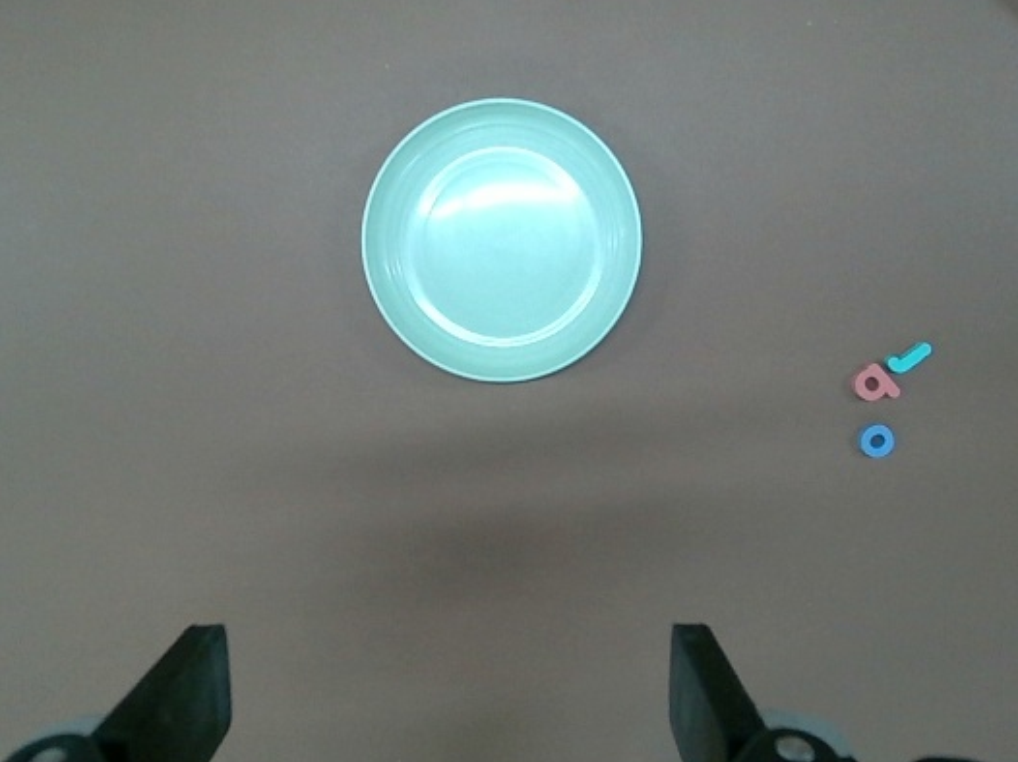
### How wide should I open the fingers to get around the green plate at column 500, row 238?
Best guess: 19.8 centimetres.

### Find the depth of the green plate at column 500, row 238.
54.6 centimetres from the camera.

